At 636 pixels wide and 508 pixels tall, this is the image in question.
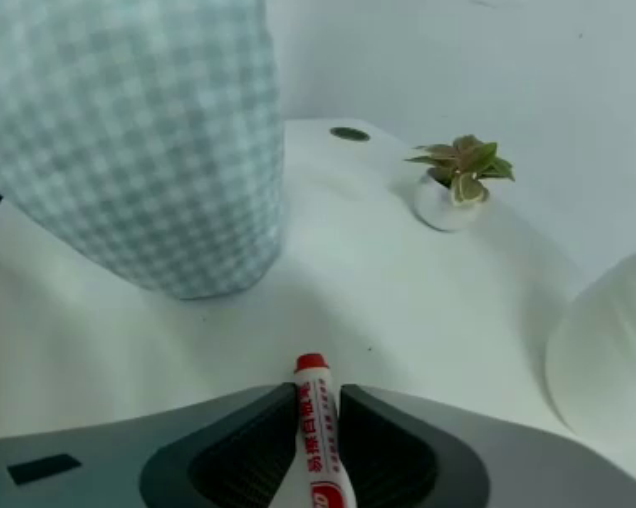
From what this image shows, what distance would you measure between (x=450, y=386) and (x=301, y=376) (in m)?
0.078

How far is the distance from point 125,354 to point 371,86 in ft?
2.107

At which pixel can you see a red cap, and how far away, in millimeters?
[312,362], 111 millimeters

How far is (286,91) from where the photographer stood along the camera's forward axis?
28.20 inches

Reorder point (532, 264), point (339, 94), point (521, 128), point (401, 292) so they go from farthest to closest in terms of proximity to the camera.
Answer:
1. point (339, 94)
2. point (521, 128)
3. point (532, 264)
4. point (401, 292)

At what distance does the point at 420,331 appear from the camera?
13.7 centimetres

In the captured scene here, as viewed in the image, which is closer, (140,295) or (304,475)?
(304,475)

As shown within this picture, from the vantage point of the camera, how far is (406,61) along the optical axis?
1.428 ft

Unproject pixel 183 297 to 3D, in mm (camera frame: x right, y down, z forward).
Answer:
(-76, 24, 133)

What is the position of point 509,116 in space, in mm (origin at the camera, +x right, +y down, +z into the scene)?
(333, -245, 351)

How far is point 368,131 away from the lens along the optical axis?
40.3 cm

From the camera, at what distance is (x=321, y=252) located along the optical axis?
0.582 feet

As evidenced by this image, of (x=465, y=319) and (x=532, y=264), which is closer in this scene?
(x=465, y=319)

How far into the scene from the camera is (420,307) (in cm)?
15.0

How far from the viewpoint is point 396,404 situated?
83 mm

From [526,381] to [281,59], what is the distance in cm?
90.6

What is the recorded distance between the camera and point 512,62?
304 millimetres

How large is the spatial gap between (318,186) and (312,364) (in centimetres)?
17.8
